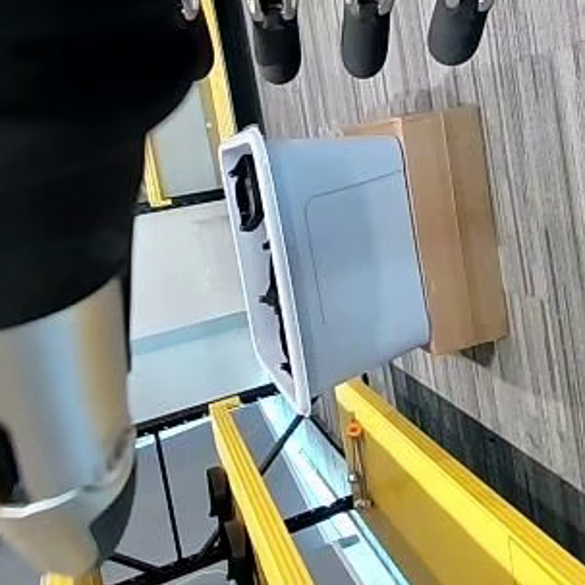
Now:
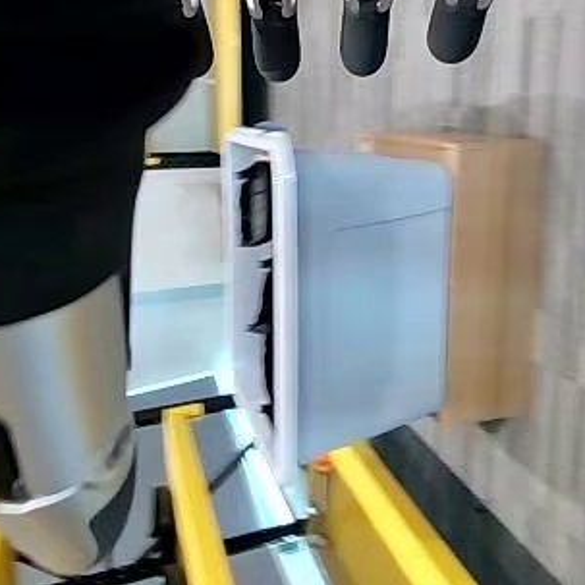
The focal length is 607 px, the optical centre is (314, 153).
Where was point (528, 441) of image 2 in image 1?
[513, 362]
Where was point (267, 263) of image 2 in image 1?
[266, 245]
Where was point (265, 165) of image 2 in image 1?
[249, 157]
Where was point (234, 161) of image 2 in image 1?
[227, 164]
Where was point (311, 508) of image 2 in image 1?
[352, 475]
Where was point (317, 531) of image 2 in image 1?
[362, 496]
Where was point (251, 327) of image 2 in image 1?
[262, 298]
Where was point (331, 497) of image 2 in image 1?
[366, 460]
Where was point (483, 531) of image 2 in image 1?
[497, 458]
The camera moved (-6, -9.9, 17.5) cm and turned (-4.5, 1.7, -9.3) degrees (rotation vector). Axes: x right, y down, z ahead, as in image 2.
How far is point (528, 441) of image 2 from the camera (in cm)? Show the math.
Same point in image 1: (513, 362)
Lens distortion: small
With the camera's turn undone = (513, 362) rotated by (4.5, -1.7, 9.3) degrees = (457, 335)
Disparity in y = 335 - 441 = -106 px
Pixels from centre = 335 - 153 = 182 px
Depth = (focal length * move down - pixels from centre * move ahead) / disparity = (607 * (-9.9) - 182 * 17.5) / (-106) = (-6009.3 - 3185) / (-106) = -9194.3 / (-106) = 86.7 cm
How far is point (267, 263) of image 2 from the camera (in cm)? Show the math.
Same point in image 1: (266, 245)
Lens distortion: small
With the camera's turn undone = (266, 245) rotated by (4.5, -1.7, 9.3) degrees = (238, 187)
Disparity in y = 187 - 263 = -76 px
Pixels from centre = 187 - 153 = 34 px
Depth = (focal length * move down - pixels from centre * move ahead) / disparity = (607 * (-9.9) - 34 * 17.5) / (-76) = (-6009.3 - 595) / (-76) = -6604.3 / (-76) = 86.9 cm
